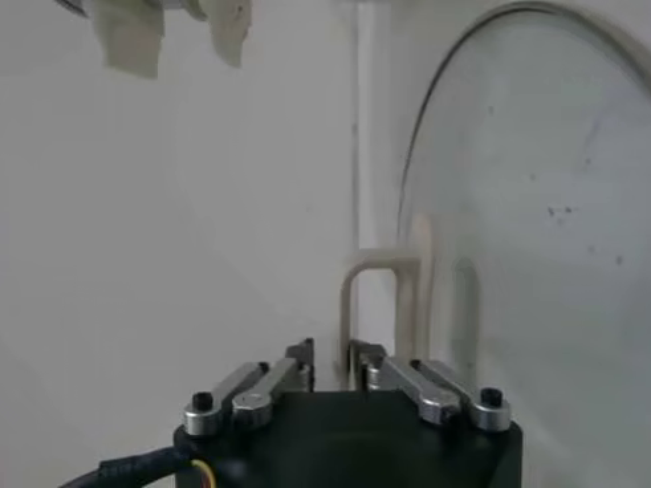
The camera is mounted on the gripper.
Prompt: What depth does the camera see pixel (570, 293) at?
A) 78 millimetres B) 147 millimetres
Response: B) 147 millimetres

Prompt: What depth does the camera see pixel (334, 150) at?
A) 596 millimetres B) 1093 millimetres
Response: A) 596 millimetres

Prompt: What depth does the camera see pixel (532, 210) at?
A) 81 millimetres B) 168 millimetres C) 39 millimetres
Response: B) 168 millimetres

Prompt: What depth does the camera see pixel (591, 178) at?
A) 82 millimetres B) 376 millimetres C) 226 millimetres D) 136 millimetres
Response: D) 136 millimetres

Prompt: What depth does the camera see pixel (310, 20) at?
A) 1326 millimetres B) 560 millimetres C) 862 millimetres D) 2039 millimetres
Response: B) 560 millimetres

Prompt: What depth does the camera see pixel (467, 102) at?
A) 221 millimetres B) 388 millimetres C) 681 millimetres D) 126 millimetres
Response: A) 221 millimetres

